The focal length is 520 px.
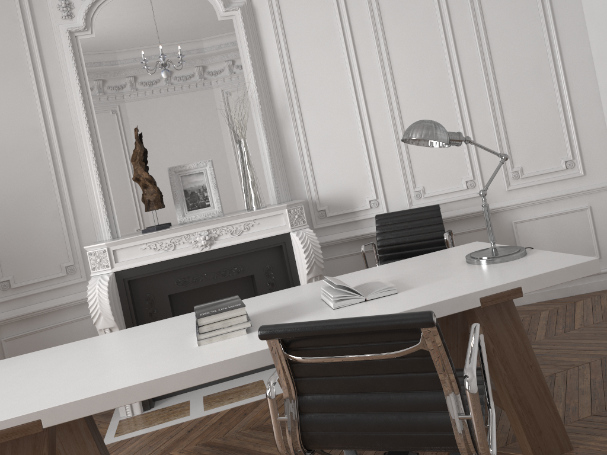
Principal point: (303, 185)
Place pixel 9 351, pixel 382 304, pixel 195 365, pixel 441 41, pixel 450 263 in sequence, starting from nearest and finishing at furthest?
pixel 195 365, pixel 382 304, pixel 450 263, pixel 9 351, pixel 441 41

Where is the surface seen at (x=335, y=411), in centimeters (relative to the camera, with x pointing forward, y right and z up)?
(144, 9, -62)

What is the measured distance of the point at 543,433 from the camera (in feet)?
6.83

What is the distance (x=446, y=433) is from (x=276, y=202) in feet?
9.24

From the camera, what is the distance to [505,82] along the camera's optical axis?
4.02 metres

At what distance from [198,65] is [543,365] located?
10.0 ft

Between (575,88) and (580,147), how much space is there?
1.49 ft

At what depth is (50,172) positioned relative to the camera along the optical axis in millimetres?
3709

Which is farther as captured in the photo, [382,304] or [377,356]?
[382,304]

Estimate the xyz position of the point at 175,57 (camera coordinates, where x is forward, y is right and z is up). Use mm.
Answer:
(3933, -959, 960)

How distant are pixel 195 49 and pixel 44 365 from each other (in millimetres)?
2542

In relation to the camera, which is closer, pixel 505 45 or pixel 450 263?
pixel 450 263

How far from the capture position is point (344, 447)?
1.45 metres

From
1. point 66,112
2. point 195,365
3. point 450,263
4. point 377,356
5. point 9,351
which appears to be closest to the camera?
point 377,356

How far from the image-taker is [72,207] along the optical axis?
3757 mm

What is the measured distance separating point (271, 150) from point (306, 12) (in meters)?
1.11

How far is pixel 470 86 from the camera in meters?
4.03

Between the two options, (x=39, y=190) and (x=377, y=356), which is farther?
(x=39, y=190)

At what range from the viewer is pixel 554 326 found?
3.46 m

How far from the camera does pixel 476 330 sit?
150 centimetres

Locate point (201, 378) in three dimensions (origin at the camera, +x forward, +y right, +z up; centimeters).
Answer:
(174, -34, -64)

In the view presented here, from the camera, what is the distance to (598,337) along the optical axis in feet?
10.3

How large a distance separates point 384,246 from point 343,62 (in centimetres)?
146
